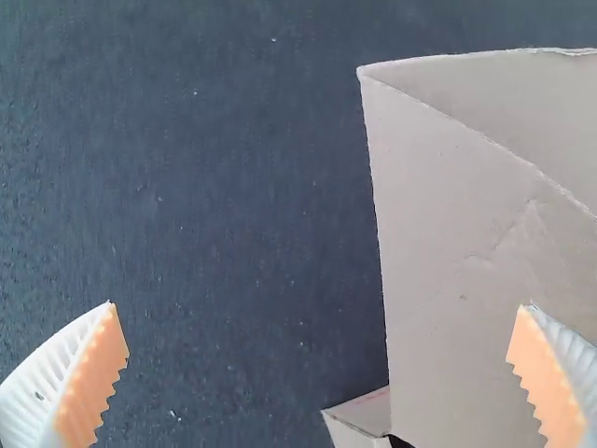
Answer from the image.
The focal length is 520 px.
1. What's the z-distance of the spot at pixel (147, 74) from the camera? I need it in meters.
0.276 m
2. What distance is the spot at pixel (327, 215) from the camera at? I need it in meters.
0.279 m
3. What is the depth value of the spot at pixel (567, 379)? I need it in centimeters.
9.5 cm
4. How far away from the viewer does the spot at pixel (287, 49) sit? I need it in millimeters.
300 mm
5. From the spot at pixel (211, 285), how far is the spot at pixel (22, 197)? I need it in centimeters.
12.1 cm
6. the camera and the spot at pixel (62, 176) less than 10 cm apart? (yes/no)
no
